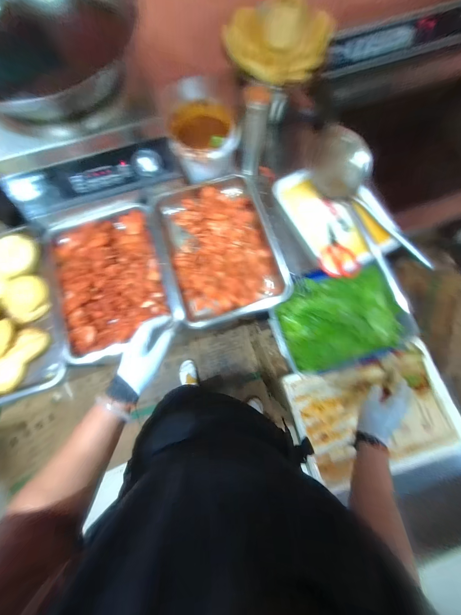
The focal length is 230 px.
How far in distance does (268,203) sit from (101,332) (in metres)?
0.617

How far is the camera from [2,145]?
1.904 feet

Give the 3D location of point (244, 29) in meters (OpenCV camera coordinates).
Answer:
(0.044, -0.843, 0.712)

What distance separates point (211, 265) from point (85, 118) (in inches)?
19.04

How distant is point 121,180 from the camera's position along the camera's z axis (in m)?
0.650

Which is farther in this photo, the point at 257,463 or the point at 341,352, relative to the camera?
the point at 341,352

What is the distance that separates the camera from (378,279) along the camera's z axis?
680 millimetres

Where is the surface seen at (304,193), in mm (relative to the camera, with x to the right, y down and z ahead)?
(234, -358, 738)

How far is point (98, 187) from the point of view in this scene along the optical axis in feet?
2.102

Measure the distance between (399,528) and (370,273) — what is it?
0.575m

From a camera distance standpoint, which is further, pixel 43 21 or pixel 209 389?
pixel 209 389

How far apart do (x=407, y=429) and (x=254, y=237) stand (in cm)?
71.5

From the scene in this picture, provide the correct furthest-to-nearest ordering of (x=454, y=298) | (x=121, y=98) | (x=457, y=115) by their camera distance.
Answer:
(x=454, y=298) → (x=457, y=115) → (x=121, y=98)

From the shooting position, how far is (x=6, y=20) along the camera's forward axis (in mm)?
605

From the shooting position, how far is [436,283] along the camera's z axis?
1.486 m

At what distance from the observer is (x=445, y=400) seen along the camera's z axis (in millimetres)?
703

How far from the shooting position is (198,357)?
1492 millimetres

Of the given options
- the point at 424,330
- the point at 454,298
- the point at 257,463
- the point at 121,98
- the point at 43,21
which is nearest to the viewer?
the point at 257,463

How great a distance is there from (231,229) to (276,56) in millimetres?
575

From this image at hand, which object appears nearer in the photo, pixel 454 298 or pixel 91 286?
pixel 91 286

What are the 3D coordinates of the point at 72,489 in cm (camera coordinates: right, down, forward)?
(-22.4, 25.8, 33.3)

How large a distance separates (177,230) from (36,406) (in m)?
1.820

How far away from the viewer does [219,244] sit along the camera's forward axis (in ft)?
2.177
